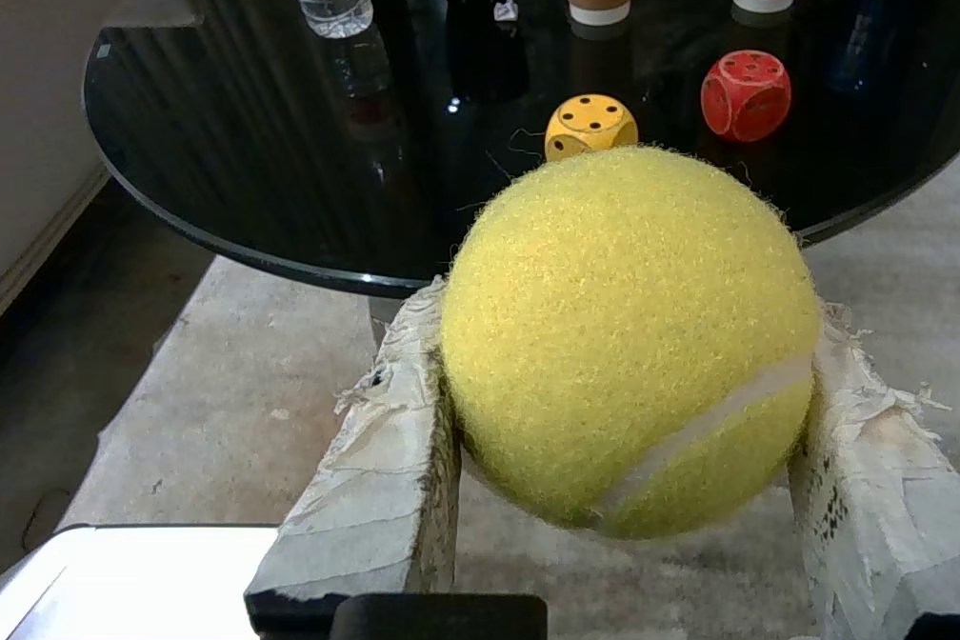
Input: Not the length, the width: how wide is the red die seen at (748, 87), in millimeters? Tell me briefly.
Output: Around 64 mm across.
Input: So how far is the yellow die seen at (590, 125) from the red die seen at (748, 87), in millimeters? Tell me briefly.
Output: Estimated: 121 mm.
